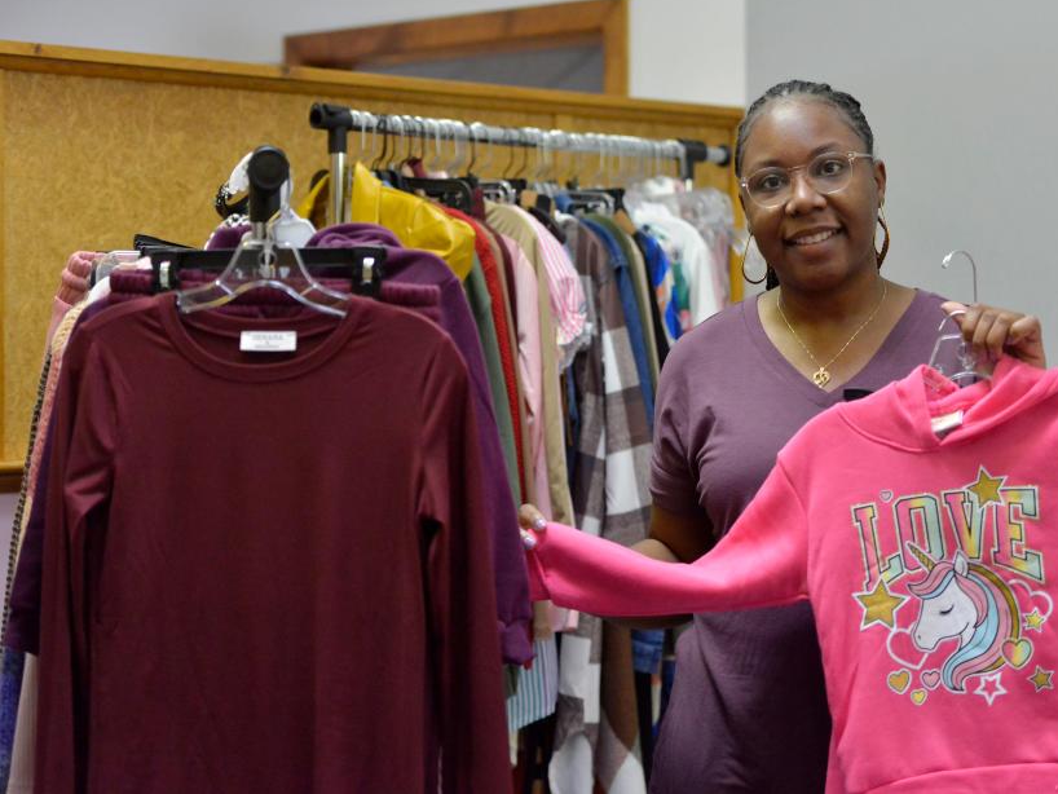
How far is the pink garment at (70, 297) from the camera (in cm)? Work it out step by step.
Opposite edges: (84, 250), (46, 348)
Physical span ≈ 15.4 cm
Span in pixels = √((84 − 46)² + (348 − 250)²) = 105 px
Focal length ≈ 1380 px
Depth = focal length × physical span / span in pixels = 1380 × 15.4 / 105 = 202.4 cm
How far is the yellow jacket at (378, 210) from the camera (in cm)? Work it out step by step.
Opposite edges: (309, 190), (475, 248)
Physical span ≈ 28.9 cm
Span in pixels = √((475 − 309)² + (248 − 190)²) = 176 px
Depth = focal length × physical span / span in pixels = 1380 × 28.9 / 176 = 226.6 cm
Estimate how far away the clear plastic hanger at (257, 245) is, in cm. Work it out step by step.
Opposite edges: (176, 298), (348, 298)
Physical span ≈ 18.1 cm
Span in pixels = 348 − 176 = 172 px
Depth = focal length × physical span / span in pixels = 1380 × 18.1 / 172 = 145.2 cm
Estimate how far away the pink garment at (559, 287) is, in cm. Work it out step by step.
Opposite edges: (516, 206), (563, 368)
Physical span ≈ 30.5 cm
Span in pixels = √((563 − 516)² + (368 − 206)²) = 169 px
Depth = focal length × physical span / span in pixels = 1380 × 30.5 / 169 = 249.1 cm
